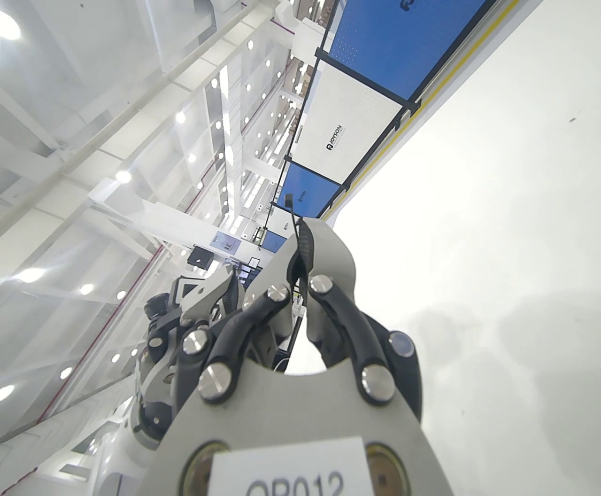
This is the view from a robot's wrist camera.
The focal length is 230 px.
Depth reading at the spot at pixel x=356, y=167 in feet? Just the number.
10.0

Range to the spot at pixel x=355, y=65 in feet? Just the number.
6.6

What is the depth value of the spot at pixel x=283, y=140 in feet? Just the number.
21.2

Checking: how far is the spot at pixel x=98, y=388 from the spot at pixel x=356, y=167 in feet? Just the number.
25.8

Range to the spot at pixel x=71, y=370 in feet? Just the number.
14.8

